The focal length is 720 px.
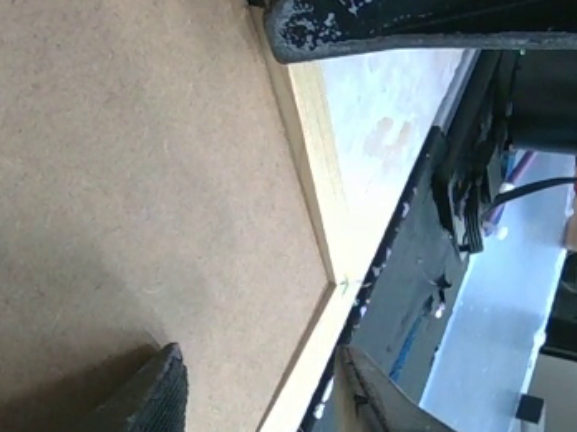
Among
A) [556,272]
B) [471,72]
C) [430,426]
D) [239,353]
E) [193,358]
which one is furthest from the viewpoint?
[556,272]

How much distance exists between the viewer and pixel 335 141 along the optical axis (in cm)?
23.8

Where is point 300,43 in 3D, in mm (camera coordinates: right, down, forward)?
(2, -37, 158)

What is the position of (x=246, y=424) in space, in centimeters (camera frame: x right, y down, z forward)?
(-1.3, 6.2, 20.9)

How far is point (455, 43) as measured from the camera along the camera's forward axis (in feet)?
0.493

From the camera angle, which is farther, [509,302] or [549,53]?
[509,302]

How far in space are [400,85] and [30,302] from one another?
20.1cm

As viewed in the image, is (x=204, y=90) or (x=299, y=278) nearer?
(x=204, y=90)

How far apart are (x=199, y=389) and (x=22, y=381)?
66 mm

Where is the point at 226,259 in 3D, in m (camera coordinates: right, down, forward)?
(-0.015, 0.011, 0.173)

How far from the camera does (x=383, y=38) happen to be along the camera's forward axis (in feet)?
0.506

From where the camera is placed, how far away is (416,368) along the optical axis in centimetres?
36.1

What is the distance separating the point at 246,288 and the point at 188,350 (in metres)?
0.027

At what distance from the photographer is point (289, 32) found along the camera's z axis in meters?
0.156

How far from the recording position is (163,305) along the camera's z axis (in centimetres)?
15.0

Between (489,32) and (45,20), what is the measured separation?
84mm

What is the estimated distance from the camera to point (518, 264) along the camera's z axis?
0.592 metres

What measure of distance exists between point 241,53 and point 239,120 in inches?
0.59

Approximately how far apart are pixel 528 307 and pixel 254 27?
0.589 m

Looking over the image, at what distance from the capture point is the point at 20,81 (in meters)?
0.110

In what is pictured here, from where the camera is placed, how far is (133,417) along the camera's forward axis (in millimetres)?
99

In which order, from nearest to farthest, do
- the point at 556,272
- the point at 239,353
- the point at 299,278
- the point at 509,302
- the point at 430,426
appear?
the point at 430,426 → the point at 239,353 → the point at 299,278 → the point at 509,302 → the point at 556,272

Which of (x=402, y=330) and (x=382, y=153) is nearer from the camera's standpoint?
(x=382, y=153)
